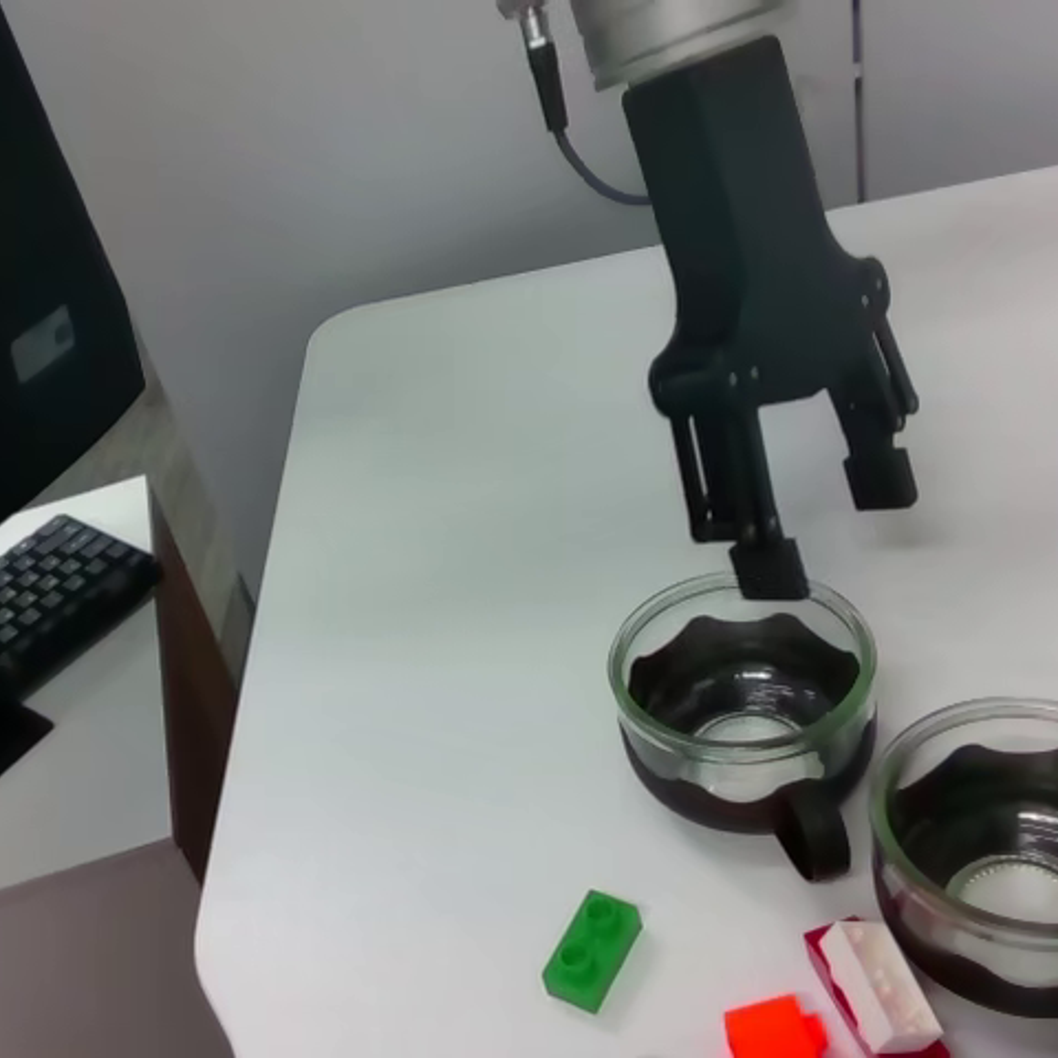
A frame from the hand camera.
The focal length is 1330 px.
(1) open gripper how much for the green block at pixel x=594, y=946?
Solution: 1.7 cm.
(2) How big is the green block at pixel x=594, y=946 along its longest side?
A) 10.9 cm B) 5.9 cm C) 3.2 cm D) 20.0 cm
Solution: C
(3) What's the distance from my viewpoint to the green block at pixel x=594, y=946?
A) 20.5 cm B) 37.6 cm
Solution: B
